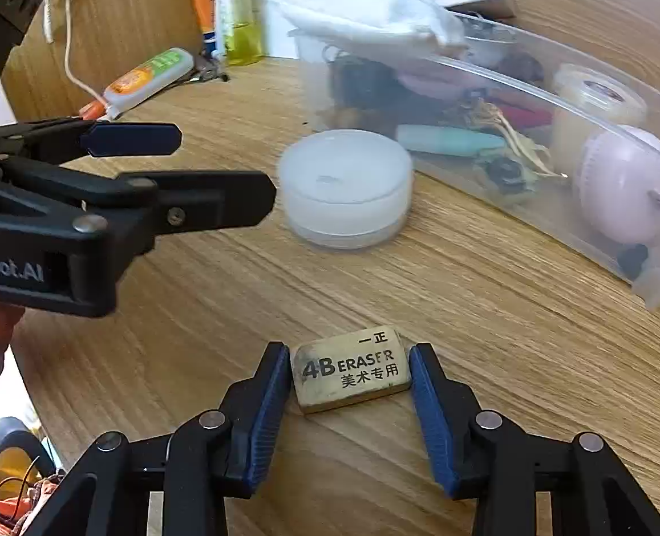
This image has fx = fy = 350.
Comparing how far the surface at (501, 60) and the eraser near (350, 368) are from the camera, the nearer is the eraser near (350, 368).
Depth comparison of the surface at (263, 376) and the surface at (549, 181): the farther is the surface at (549, 181).
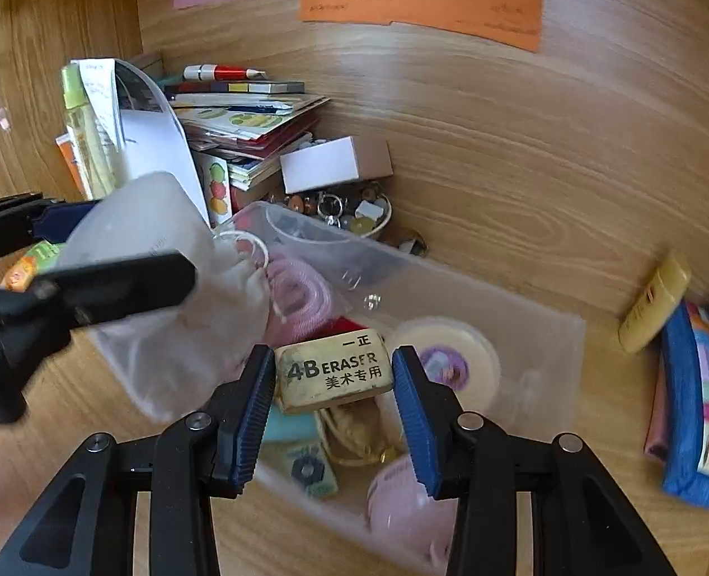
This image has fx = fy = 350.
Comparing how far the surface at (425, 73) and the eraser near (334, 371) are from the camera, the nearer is the eraser near (334, 371).
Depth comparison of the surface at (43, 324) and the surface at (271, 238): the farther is the surface at (271, 238).
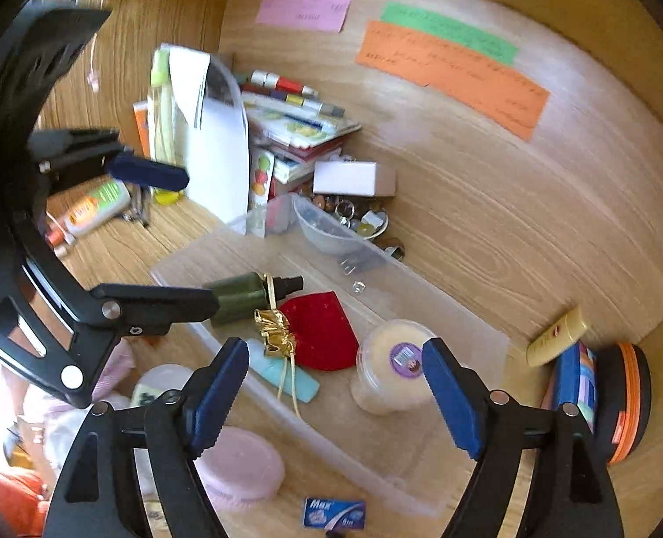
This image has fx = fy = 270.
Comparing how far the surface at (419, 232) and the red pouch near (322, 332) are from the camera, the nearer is the red pouch near (322, 332).
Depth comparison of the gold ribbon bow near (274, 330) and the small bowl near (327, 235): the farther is the small bowl.
